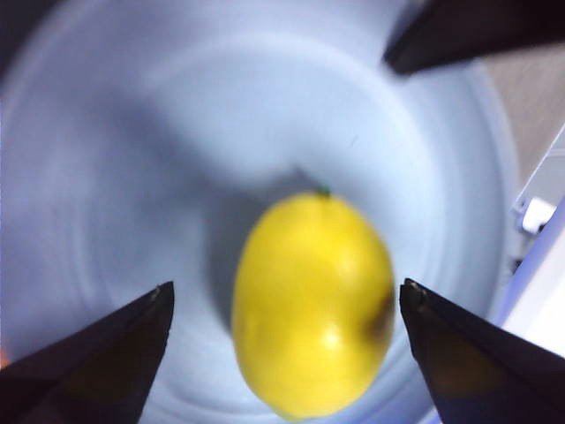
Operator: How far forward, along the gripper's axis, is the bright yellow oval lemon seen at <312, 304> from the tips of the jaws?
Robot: 0.6 cm
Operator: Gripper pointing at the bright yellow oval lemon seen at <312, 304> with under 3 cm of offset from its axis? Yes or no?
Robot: Yes
